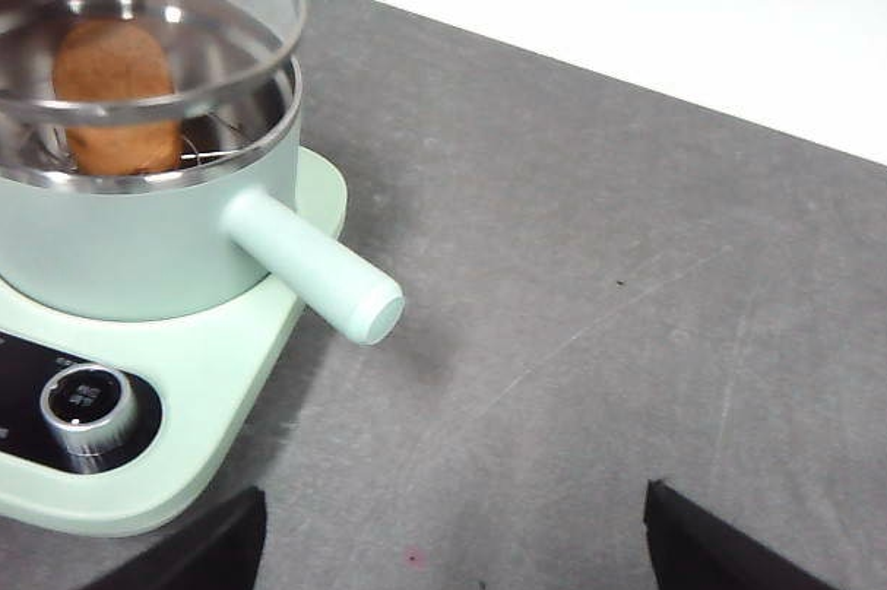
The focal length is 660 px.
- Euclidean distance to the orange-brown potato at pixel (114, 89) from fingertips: 26.1 centimeters.
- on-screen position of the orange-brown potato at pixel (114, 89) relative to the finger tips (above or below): Above.
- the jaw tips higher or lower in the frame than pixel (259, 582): Higher.
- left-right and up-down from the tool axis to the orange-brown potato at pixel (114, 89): Left 14.7 centimeters and up 7.3 centimeters.
